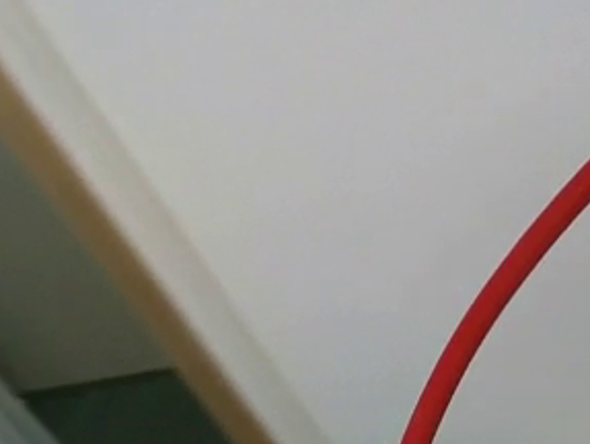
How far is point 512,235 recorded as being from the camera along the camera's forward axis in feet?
1.911

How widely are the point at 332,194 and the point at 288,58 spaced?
111 millimetres

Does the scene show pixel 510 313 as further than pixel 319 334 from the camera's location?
No

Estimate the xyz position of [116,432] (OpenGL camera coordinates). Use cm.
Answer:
(-71.6, -85.0, -327.9)

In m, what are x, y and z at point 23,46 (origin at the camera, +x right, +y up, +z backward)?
(-0.216, 0.139, -0.695)

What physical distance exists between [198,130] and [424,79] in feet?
0.660

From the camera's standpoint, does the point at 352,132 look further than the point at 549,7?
Yes

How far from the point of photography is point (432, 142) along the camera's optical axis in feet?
1.874

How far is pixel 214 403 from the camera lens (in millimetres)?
866

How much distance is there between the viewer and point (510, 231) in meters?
0.582

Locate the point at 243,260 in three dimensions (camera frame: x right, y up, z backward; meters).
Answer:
(-0.044, -0.035, -0.729)

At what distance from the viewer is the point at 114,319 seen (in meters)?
3.221

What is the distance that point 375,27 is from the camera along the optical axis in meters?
0.542

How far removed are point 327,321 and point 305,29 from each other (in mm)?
271

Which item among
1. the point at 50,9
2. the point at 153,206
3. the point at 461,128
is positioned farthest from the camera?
the point at 153,206

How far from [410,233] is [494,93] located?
0.460 feet

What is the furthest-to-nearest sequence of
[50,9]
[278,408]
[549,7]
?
[278,408], [50,9], [549,7]

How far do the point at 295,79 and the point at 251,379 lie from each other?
35.1cm

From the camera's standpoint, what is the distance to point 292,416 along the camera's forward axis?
83.3 centimetres

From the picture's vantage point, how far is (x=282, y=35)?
57.8 centimetres

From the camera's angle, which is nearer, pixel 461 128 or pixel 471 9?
pixel 471 9

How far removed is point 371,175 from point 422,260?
0.081 m

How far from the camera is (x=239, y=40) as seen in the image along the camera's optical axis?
1.959 feet
